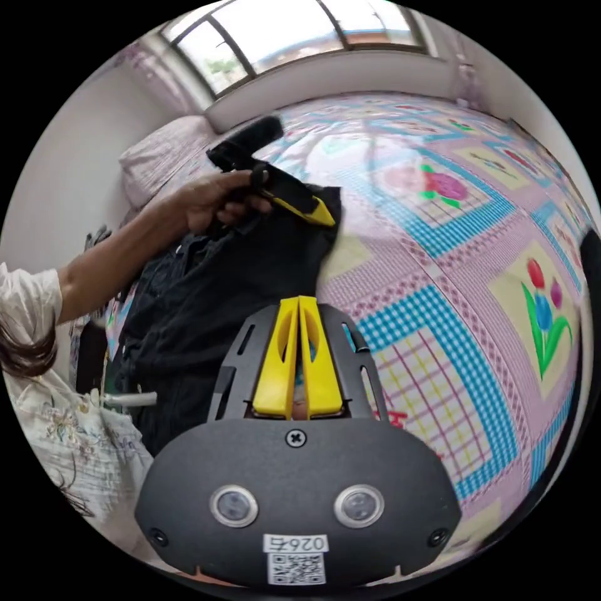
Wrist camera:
Depth reading at the surface at (320,210)?
A) 8 inches
B) 16 inches
=> A
What is the distance between the camera and the surface at (220,329)?
A) 9 inches
B) 13 inches
C) 31 inches
D) 20 inches
=> A
Estimate depth: the surface at (277,153).
A) 30 inches
B) 18 inches
=> B
depth from camera for the surface at (449,322)
A) 13 inches
B) 6 inches
=> B
